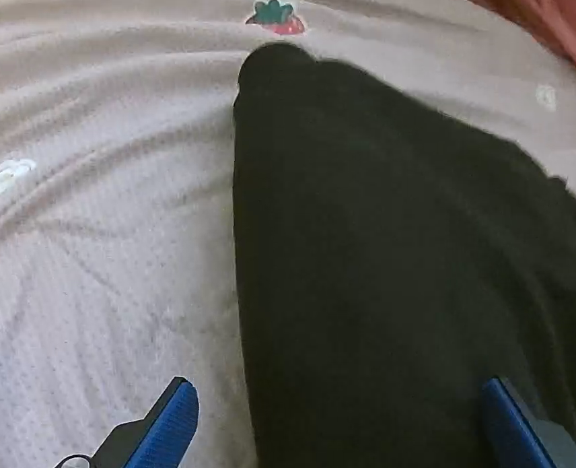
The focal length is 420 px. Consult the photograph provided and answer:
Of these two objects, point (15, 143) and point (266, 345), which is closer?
point (266, 345)

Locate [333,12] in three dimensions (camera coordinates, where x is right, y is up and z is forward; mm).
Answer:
(36, 208, 347)

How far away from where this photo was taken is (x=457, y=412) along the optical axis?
0.330 ft

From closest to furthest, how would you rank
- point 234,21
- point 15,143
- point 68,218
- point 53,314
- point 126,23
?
point 53,314
point 68,218
point 15,143
point 126,23
point 234,21

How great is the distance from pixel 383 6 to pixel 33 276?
388 mm

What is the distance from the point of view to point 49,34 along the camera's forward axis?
0.251 meters

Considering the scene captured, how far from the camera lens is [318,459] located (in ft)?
0.327

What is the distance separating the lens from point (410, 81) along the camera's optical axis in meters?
0.294

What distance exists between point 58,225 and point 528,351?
8.07 inches

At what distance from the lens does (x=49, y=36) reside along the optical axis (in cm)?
24.6

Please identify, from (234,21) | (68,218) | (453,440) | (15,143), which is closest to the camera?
(453,440)

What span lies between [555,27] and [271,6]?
0.358 metres

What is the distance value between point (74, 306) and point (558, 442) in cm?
17.3

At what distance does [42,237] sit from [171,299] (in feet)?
0.241

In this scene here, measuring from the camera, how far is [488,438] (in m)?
0.094

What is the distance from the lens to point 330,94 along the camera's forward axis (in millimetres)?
194

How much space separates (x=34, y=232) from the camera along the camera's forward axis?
17.2cm

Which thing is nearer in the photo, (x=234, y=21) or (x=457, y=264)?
(x=457, y=264)

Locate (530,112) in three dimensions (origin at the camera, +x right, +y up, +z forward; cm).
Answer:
(22.6, 12.3, 33.5)

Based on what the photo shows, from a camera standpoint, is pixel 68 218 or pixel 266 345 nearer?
pixel 266 345

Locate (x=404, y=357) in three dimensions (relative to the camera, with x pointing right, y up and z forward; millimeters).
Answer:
(33, -35, 111)

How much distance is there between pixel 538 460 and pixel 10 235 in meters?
0.219

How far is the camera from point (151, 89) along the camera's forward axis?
9.36 inches
